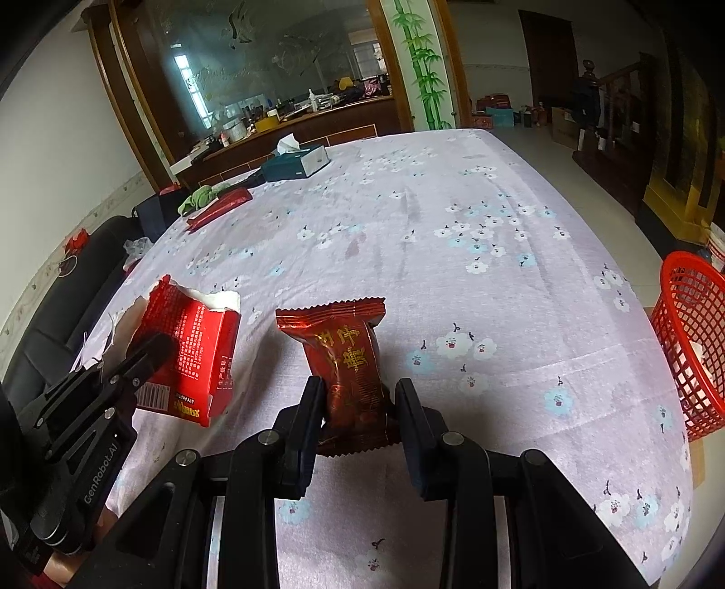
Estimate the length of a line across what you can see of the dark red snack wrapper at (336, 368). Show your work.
Real span ≈ 7.0 cm
Edges: (329, 303), (347, 453)
Span in pixels = √((347 - 329)² + (453 - 303)²) = 151 px
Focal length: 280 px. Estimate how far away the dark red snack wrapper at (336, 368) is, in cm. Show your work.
Depth = focal length · real span / span in pixels = 280 · 7.0 / 151 = 13.0 cm
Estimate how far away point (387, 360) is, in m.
0.203
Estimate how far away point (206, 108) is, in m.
1.031
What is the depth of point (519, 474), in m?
0.062
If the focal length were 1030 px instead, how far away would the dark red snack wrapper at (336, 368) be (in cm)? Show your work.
Depth = focal length · real span / span in pixels = 1030 · 7.0 / 151 = 47.7 cm
